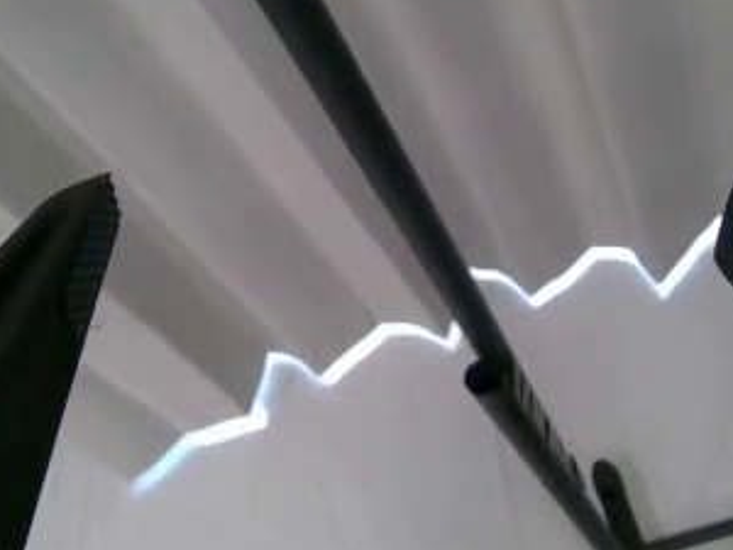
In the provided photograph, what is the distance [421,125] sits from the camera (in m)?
0.944

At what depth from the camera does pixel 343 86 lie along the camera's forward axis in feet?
0.911

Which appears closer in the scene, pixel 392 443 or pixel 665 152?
pixel 665 152

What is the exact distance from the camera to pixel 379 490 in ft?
4.082

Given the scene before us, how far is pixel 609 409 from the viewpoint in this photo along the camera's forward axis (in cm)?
117.6

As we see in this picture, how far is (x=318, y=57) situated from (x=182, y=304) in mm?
922

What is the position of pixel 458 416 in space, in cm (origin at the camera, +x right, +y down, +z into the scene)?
(14.1, 21.7, 125.2)

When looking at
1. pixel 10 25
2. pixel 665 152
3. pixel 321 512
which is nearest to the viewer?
pixel 10 25

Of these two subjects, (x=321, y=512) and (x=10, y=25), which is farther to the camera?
(x=321, y=512)

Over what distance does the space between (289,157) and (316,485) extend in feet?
1.905

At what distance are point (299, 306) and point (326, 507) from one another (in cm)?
32.0

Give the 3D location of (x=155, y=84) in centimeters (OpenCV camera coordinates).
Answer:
(-22.7, -20.5, 83.9)

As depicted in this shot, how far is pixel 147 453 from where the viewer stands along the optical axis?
1391 millimetres

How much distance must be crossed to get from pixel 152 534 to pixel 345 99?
48.15 inches

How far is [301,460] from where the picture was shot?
131.4 centimetres

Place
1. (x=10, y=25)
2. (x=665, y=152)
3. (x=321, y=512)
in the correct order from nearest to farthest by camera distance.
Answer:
(x=10, y=25) < (x=665, y=152) < (x=321, y=512)

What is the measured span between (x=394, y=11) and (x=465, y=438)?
683 millimetres

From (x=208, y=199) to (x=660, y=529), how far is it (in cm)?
73.0

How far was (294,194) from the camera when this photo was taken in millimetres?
1000

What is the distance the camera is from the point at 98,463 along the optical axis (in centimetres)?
144.9

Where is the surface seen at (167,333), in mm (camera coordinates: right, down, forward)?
(-292, 85, 1171)

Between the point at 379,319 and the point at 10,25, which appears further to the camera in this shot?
the point at 379,319

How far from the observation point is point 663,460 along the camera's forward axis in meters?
1.117
